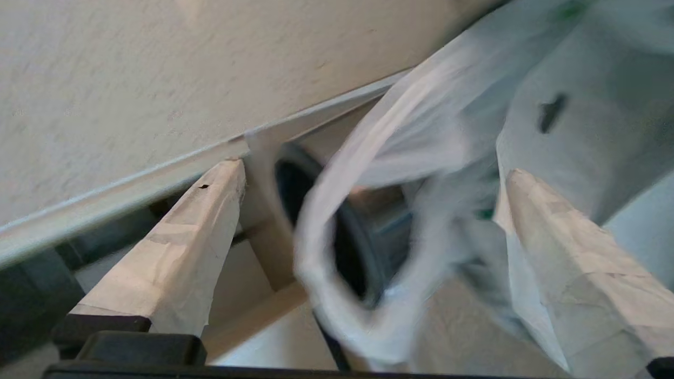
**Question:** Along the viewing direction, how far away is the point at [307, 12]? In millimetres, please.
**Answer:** Somewhere near 389 mm.

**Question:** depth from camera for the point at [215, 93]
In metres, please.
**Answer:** Roughly 0.344 m from the viewpoint.

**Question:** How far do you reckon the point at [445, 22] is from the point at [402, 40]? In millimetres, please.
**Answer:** Roughly 88 mm.

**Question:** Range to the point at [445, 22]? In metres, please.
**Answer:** The camera is 0.494 m from the point at [445, 22].

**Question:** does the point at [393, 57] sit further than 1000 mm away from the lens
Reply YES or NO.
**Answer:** NO

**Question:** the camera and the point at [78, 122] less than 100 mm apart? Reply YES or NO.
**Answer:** NO

